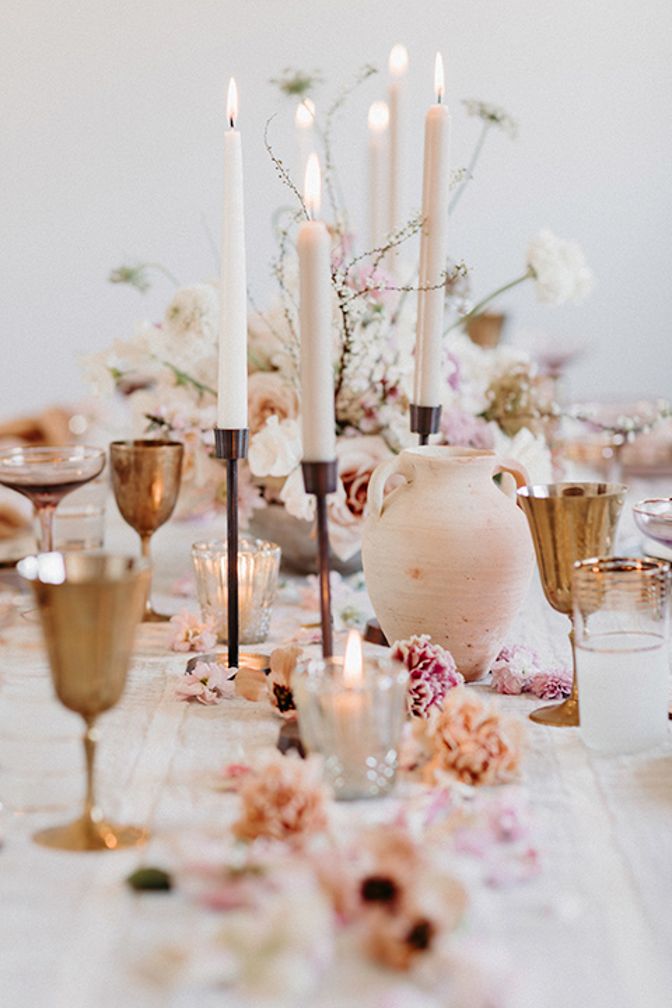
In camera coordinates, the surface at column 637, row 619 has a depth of 1095 mm.
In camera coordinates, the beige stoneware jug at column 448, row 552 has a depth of 1213 mm.
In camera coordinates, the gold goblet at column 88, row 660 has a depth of 952 mm.
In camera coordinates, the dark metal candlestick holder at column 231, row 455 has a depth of 1255 mm.
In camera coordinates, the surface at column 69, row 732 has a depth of 982 mm.
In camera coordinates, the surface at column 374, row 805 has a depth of 1013 mm.
